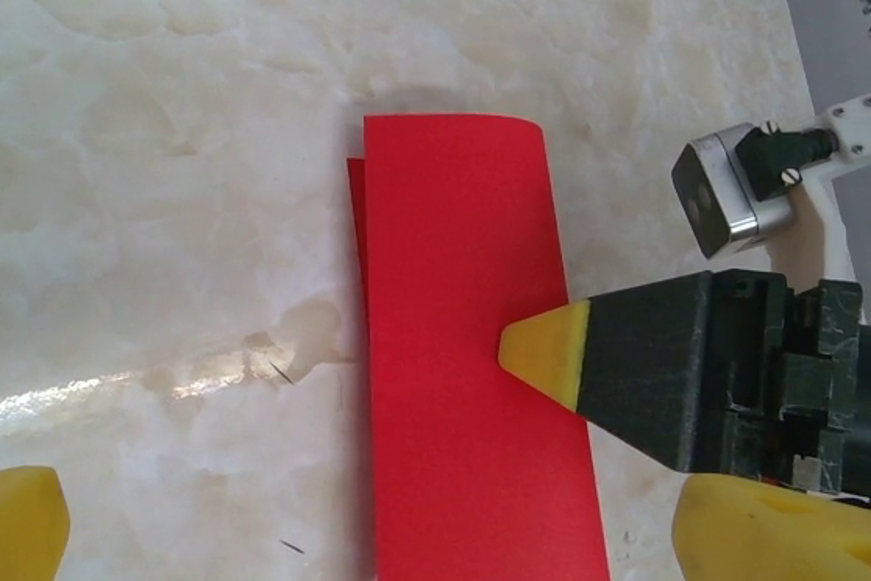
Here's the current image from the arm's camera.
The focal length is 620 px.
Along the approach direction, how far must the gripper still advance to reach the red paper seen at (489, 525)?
80 mm
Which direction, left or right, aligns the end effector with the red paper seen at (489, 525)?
right
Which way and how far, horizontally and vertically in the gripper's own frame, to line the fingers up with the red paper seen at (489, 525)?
40 mm to the right, then 94 mm down
